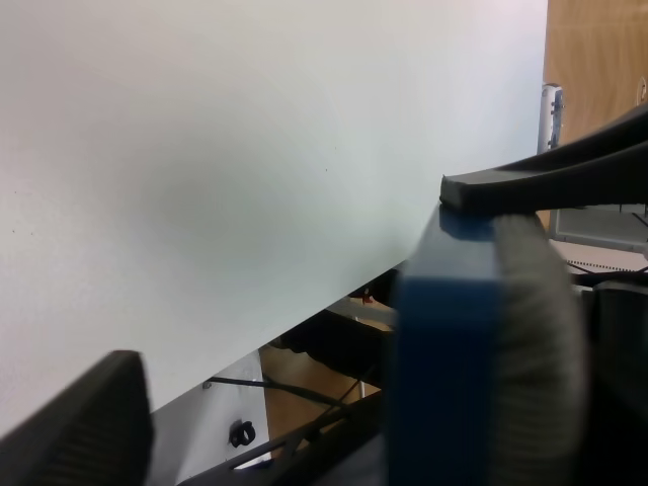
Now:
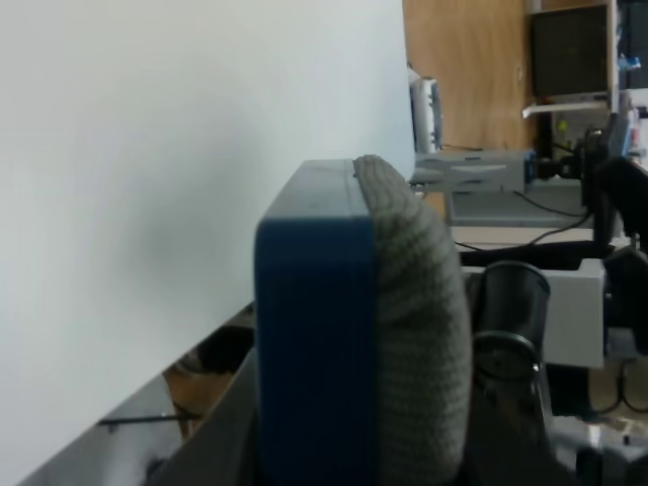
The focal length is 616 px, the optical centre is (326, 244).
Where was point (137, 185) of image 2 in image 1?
[276, 154]
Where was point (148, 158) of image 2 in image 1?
[289, 129]
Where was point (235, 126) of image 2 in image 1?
[371, 107]
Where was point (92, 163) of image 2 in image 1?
[241, 127]
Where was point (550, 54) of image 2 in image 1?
out of view
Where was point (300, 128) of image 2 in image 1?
[430, 117]
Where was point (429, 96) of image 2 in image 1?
[552, 104]
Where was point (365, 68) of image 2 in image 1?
[501, 64]
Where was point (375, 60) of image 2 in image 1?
[512, 57]
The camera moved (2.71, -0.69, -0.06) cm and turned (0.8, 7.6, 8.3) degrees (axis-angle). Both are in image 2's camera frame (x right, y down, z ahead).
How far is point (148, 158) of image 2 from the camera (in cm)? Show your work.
Match in image 1: (289, 129)
Lens distortion: small
Without the rotation = (289, 129) rotated by (-0.8, -7.6, -8.3) degrees = (190, 148)
Shift in x = 190 − 148 = 42 px
Pixels from centre = 190 − 326 = -136 px
Depth = (focal length × move right − pixels from centre × move ahead) ÷ shift = (616 × 2.71 − (-136) × (-0.06)) ÷ 42 = (1669.36 − 8.16) ÷ 42 = 1661.2 ÷ 42 = 39.6 cm
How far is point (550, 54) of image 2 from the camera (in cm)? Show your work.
Match in image 1: out of view, so can't triangulate
Depth ≈ 651.3 cm
